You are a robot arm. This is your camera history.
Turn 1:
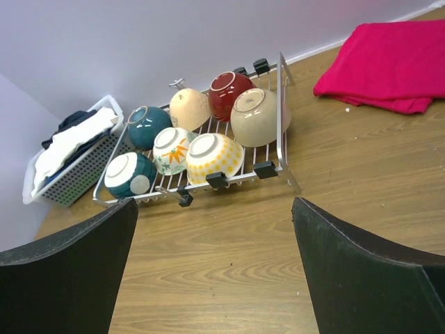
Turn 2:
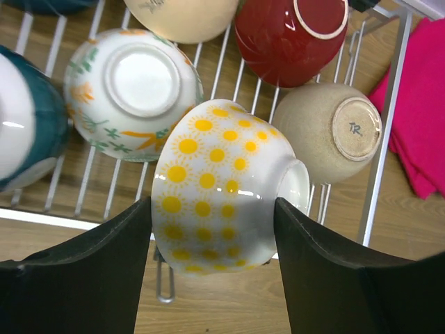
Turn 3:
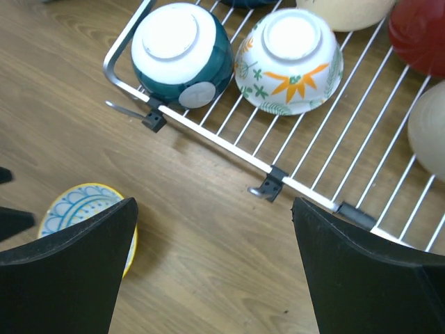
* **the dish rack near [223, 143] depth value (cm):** 27.9
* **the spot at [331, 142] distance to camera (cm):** 33.0
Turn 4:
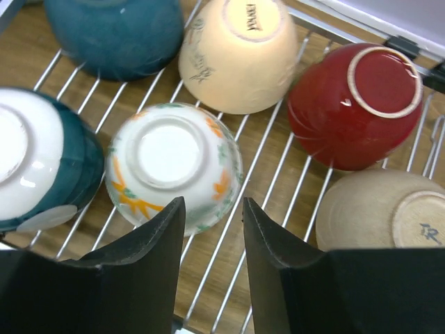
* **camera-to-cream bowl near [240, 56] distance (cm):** 21.1
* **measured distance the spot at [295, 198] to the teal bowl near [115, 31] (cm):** 22.5
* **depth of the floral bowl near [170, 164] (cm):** 19.3
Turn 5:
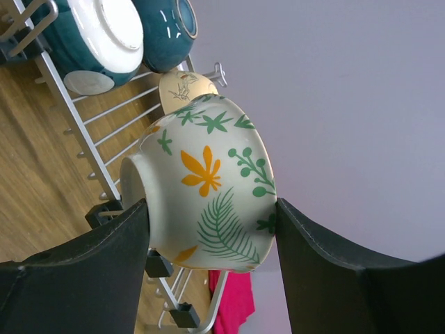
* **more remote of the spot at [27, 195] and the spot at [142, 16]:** spot at [142, 16]
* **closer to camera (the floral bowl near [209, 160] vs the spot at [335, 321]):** spot at [335, 321]
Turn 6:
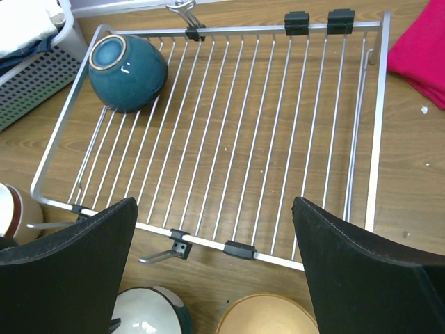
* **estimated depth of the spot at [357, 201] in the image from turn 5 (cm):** 67.4
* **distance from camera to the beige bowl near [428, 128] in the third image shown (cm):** 24.8
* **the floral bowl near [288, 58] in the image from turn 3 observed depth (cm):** 25.5
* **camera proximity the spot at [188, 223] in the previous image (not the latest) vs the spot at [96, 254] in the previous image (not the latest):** spot at [96, 254] in the previous image (not the latest)
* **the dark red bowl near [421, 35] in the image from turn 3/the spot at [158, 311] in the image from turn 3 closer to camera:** dark red bowl near [421, 35] in the image from turn 3
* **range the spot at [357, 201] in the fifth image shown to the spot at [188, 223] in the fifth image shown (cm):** 64.2
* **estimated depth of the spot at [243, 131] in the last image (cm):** 41.2
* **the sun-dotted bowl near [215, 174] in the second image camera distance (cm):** 13.5
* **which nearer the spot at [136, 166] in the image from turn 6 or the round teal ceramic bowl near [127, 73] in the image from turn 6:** round teal ceramic bowl near [127, 73] in the image from turn 6
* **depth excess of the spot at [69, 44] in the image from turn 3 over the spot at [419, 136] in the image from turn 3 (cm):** 16.6
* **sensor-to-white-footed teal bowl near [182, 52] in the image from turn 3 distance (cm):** 26.2
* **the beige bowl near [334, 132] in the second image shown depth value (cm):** 24.7
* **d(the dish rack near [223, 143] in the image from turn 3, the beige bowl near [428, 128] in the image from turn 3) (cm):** 19.2
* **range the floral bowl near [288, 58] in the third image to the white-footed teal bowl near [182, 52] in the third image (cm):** 10.2
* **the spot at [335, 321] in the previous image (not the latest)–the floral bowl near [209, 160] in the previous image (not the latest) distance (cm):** 8.6
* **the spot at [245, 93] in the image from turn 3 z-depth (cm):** 30.6
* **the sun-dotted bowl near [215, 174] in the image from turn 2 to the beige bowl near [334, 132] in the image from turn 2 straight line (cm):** 15.7
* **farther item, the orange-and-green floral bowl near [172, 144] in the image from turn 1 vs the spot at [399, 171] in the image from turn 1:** orange-and-green floral bowl near [172, 144] in the image from turn 1
